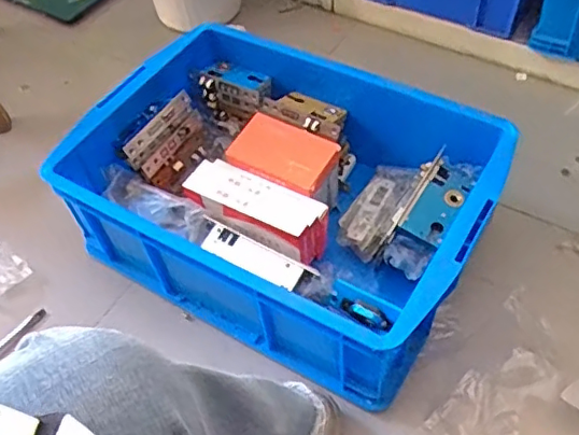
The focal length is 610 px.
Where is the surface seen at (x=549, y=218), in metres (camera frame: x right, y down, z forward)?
(0.360, 0.001, 0.847)

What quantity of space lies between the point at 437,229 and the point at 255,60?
369mm

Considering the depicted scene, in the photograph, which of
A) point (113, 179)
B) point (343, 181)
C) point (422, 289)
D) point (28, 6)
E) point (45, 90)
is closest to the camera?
point (422, 289)

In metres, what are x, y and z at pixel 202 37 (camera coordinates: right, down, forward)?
(-0.125, -0.260, 0.881)

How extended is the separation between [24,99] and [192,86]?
0.38m

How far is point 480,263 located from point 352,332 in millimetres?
298

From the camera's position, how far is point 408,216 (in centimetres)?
73.0

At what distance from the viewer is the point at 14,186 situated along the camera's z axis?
962 millimetres

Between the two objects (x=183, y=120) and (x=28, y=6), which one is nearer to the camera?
(x=183, y=120)

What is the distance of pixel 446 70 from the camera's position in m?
1.05

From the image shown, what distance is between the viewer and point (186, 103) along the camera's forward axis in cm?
83.3

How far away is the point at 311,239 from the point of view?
2.457 feet

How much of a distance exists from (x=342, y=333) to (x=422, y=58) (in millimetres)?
655

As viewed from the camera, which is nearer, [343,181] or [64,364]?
[64,364]

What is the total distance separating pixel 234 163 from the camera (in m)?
0.81

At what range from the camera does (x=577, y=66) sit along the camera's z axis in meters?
1.00

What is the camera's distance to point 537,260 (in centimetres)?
80.5

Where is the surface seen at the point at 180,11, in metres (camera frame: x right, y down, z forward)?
(-0.222, -0.418, 1.240)

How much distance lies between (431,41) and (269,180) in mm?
495

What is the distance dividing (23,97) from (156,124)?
426 millimetres

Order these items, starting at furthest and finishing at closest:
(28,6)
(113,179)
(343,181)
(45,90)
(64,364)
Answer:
(28,6)
(45,90)
(343,181)
(113,179)
(64,364)

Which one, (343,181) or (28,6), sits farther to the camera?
(28,6)

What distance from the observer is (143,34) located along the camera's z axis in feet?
3.98
